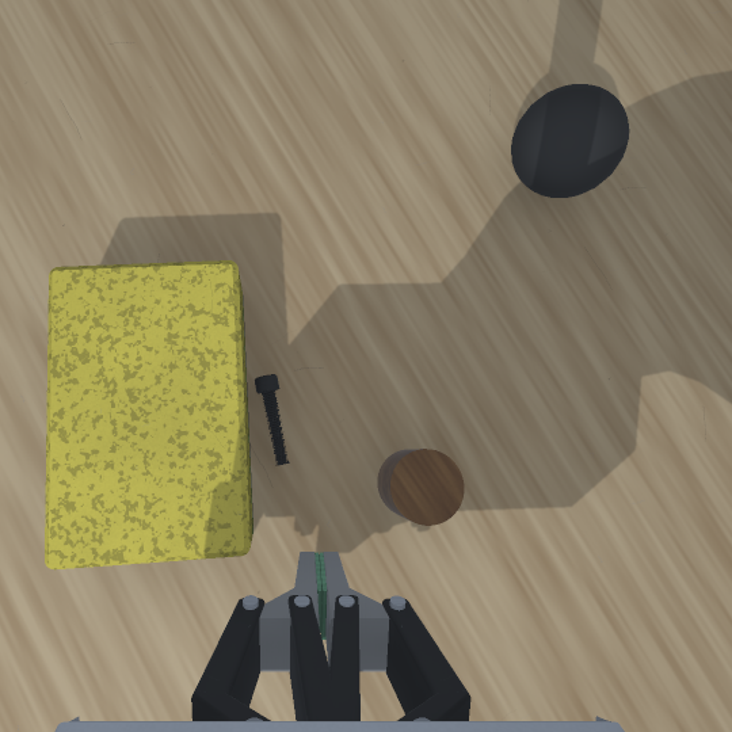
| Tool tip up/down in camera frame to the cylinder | Up |
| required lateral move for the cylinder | Right |
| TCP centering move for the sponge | Left 5.7cm, then up 5.8cm |
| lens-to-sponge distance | 17.5cm |
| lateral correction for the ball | Right 9.5cm |
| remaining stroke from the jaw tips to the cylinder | 0.8cm |
